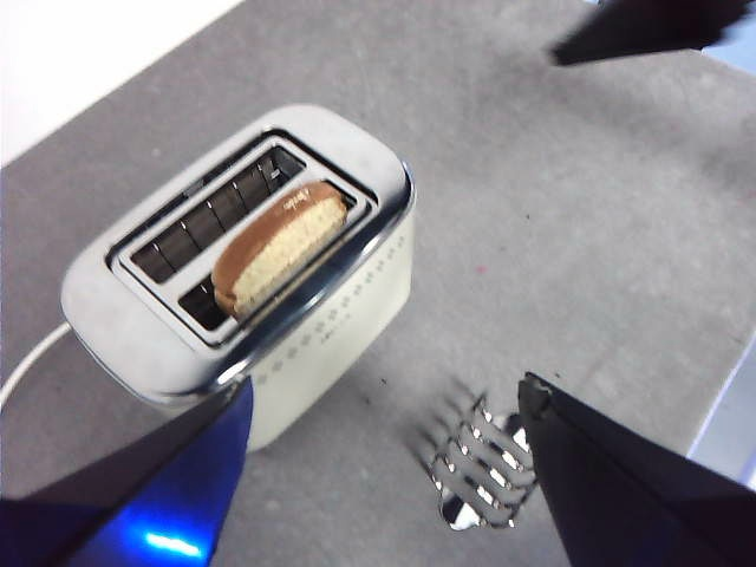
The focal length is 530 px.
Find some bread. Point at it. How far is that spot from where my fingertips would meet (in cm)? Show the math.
Where the fingertips would meet: at (386, 392), depth ≈ 13.3 cm
Bread: at (281, 229), depth ≈ 33.5 cm
Forward = object depth − fingertip depth = 33.5 − 13.3 = 20.2 cm
Right of the fingertips ≈ -6.6 cm
Down from the fingertips ≈ -6.1 cm
Distance = √(forward² + right² + down²) = √(20.2² + (-6.6)² + (-6.1)²) = 22.1 cm
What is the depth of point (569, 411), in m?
0.091
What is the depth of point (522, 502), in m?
0.085
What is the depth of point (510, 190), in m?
0.625
